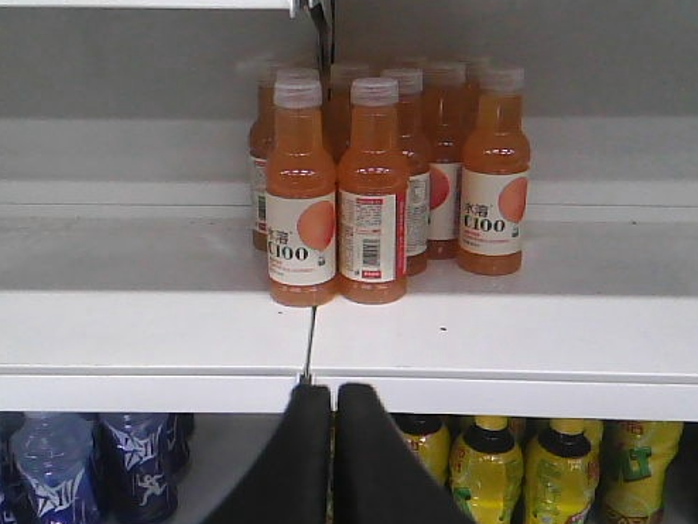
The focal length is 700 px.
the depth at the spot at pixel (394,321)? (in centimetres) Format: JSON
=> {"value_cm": 61.5}
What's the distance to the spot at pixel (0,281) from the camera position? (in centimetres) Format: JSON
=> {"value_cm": 68.2}
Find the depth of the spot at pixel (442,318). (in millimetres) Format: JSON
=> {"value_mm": 621}
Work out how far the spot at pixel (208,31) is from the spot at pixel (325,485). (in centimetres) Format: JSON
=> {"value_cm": 75.4}
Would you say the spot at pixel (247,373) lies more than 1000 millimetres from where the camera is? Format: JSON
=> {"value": false}
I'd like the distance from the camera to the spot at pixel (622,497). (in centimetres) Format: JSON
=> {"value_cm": 75.4}
